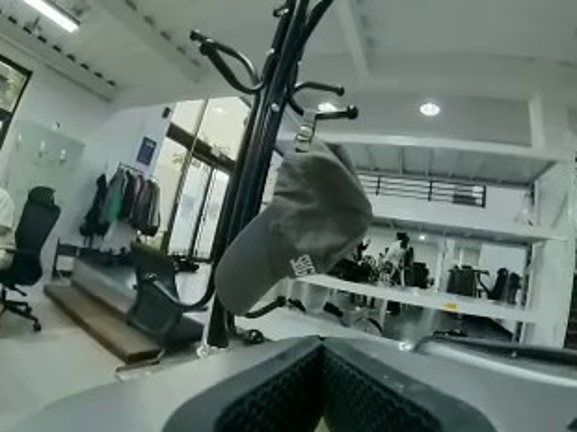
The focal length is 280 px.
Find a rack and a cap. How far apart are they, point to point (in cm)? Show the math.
Rack: pixel (274, 86), depth ~ 39.0 cm
Cap: pixel (315, 218), depth ~ 33.9 cm
Gap across the image ~ 20.0 cm
Depth gap = 39.0 - 33.9 = 5.1 cm
Distance = sqrt(gap across the image**2 + depth gap**2) = sqrt(20.0**2 + 5.1**2) = 20.6 cm
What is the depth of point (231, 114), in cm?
497.6
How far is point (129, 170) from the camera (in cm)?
356.4
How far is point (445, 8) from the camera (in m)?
1.522
